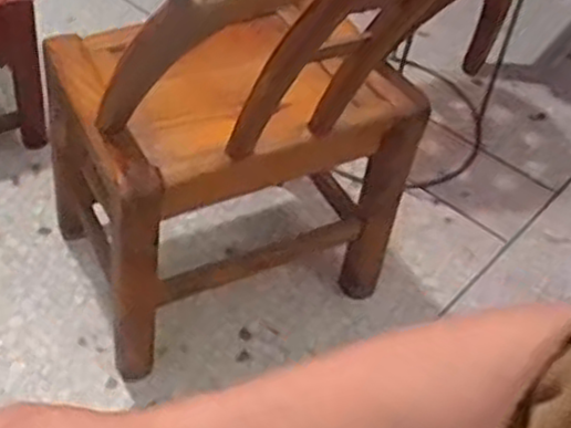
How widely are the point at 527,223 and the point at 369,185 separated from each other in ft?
1.162

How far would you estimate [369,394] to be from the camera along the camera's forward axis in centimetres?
41.0

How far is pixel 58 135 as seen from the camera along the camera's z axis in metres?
1.083

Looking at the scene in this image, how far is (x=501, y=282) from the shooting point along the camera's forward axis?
1.277 meters

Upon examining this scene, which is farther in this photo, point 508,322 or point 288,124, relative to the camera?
point 288,124

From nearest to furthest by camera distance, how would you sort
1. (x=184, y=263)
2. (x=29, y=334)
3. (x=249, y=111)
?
(x=249, y=111), (x=29, y=334), (x=184, y=263)

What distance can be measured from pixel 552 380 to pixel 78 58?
0.739m

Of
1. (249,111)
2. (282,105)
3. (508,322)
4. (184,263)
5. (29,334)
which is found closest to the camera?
(508,322)

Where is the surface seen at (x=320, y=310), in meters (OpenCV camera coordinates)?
(0.046, 0.135, 1.194)

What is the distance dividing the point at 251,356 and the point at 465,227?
41.8cm

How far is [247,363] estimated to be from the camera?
113.1 centimetres

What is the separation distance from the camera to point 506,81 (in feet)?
5.009

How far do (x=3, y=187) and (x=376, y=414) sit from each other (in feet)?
3.283

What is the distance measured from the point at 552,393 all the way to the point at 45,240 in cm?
99.8

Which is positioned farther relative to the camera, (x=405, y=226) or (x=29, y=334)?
(x=405, y=226)

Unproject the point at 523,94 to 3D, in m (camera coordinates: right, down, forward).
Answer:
(0.429, -0.221, 1.541)

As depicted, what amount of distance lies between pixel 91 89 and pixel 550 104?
3.063 ft

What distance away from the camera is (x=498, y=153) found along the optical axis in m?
1.457

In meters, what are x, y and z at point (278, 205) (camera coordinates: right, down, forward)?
(-0.014, -0.015, 1.322)

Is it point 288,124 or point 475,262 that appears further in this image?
point 475,262

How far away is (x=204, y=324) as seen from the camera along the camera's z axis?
113.5 cm

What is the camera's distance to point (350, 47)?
749mm

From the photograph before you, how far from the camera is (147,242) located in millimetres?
881
